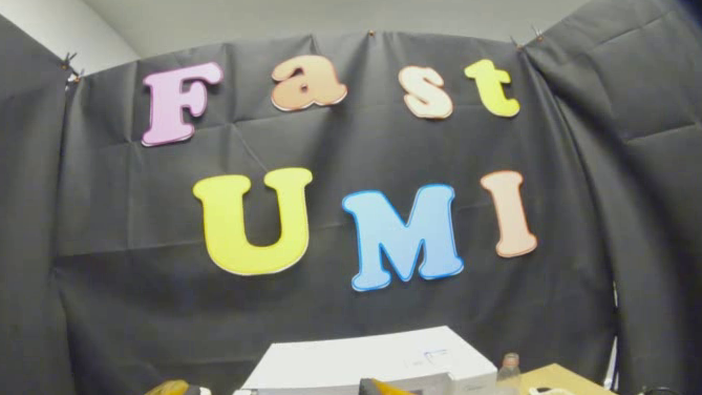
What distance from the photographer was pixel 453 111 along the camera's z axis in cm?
118.2

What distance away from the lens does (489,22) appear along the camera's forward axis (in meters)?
2.068

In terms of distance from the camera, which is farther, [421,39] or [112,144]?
[421,39]

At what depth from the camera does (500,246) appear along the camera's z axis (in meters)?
1.038

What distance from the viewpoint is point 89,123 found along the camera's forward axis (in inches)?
36.52

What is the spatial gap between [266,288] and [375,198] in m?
0.443

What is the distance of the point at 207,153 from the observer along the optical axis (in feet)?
3.274

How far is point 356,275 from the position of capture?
94.7 centimetres

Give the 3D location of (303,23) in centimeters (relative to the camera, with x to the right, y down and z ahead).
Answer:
(-28.2, -158.7, 234.0)

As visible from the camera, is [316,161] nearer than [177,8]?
Yes

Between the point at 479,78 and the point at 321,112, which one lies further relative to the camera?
the point at 479,78

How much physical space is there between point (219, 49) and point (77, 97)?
0.620 meters

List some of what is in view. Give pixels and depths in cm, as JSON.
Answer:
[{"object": "microwave", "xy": [375, 368], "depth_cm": 53.0}]

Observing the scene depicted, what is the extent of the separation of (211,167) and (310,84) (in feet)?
1.609

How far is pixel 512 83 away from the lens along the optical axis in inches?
50.48

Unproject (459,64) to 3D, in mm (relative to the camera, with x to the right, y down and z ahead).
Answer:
(484, -638, 1276)

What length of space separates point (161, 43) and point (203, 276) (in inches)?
105.93

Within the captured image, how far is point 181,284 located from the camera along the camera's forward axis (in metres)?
0.821
